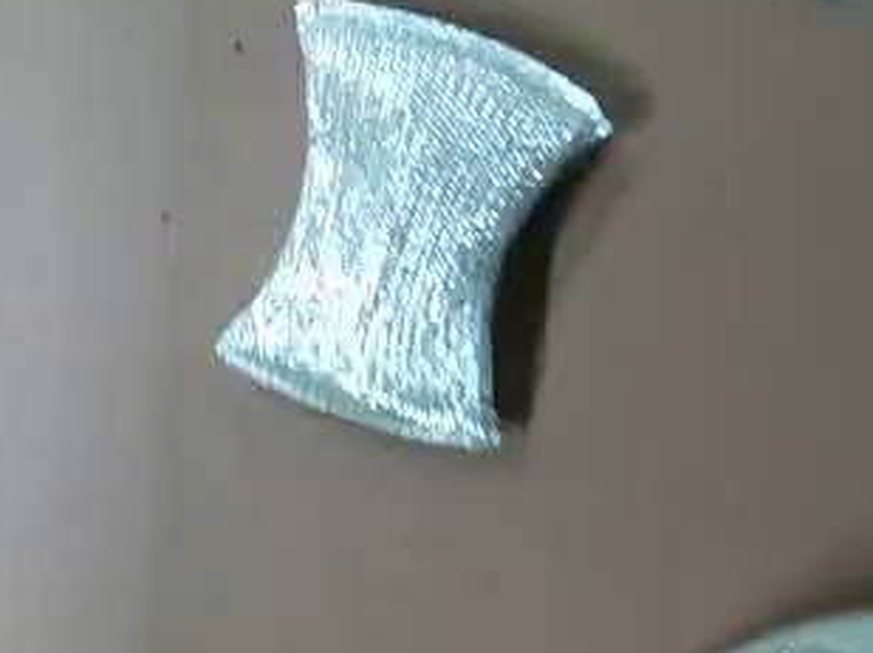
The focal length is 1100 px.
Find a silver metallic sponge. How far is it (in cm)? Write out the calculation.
Pixel: (411, 230)
Edge pixels: (362, 425), (467, 26)
Apparent span = √((467 - 362)² + (425 - 26)²) = 413 px
Physical span ≈ 12.2 cm
Distance = focal length × physical span / apparent span = 1100 × 12.2 / 413 = 32.5 cm
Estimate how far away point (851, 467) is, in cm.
35.5
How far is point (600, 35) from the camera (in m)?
0.32
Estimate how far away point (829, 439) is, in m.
0.35
